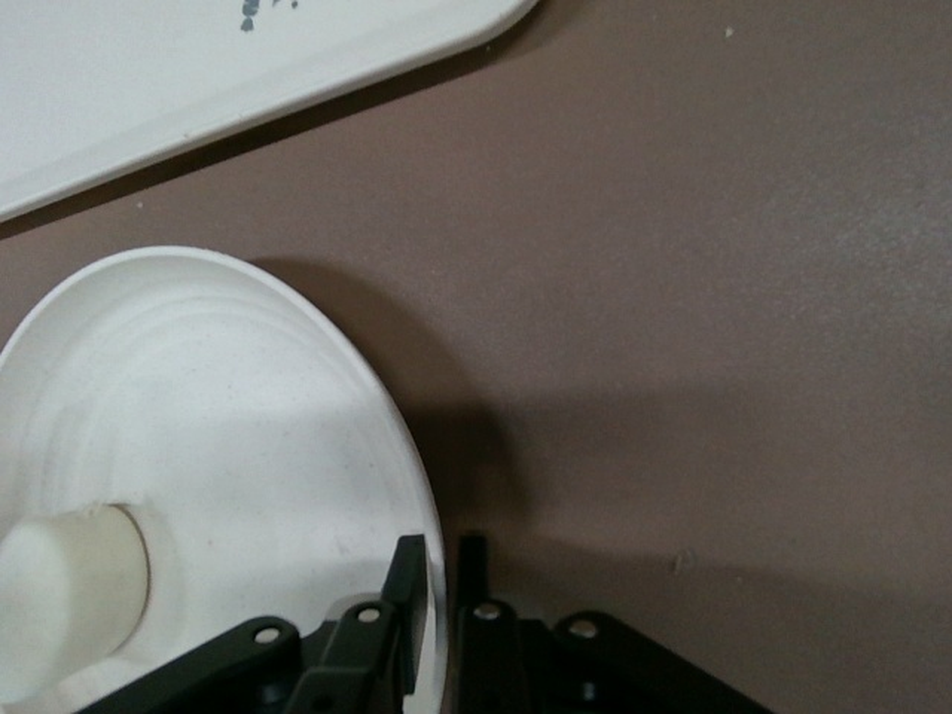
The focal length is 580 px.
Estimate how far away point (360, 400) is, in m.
0.171
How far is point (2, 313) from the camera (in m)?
0.241
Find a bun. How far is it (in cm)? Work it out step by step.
Location: (67, 588)
Opposite edges: (75, 512), (75, 671)
Size in pixels = 671 - 512 = 159 px
True size ≈ 5.1 cm
Depth = focal length × true size / size in pixels = 580 × 5.1 / 159 = 18.6 cm
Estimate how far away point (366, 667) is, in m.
0.095
